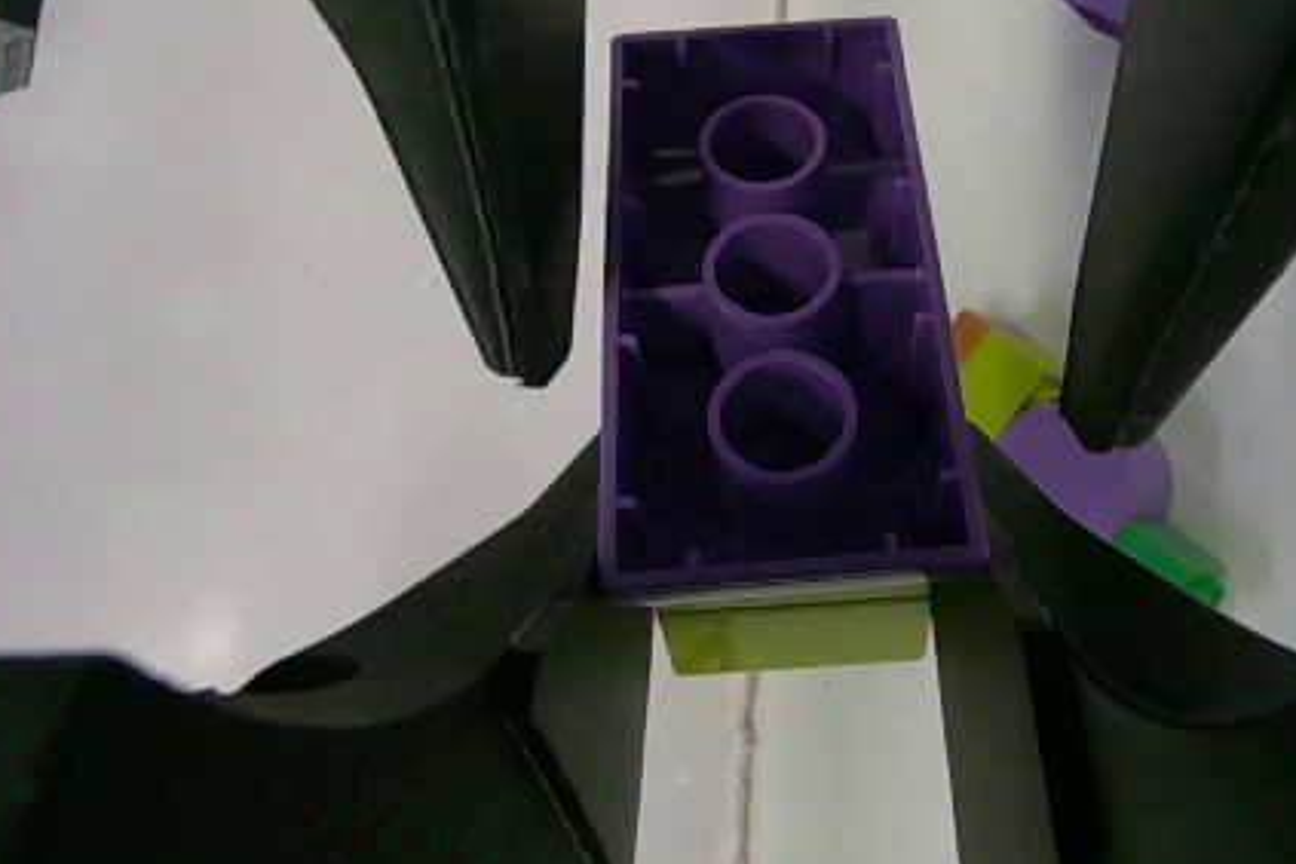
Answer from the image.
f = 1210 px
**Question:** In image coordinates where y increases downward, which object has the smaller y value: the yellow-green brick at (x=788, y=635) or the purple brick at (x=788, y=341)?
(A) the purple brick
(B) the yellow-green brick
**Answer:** A

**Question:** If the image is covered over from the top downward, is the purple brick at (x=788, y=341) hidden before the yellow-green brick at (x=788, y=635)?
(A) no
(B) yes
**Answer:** B

